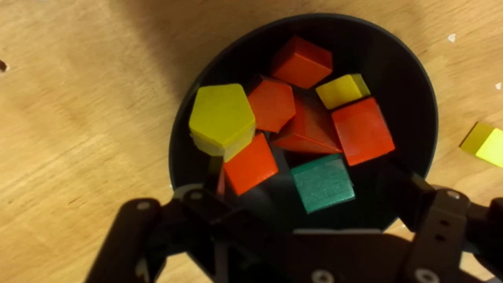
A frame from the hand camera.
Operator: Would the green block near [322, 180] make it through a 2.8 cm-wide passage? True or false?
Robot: false
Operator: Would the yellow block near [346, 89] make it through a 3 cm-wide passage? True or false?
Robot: true
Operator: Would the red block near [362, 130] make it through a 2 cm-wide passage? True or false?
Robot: false
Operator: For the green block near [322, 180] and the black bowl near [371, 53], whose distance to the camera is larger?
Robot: green block
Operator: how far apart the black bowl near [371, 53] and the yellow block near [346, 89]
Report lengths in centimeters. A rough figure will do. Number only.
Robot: 3
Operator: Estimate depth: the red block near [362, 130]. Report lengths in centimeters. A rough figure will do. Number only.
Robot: 20
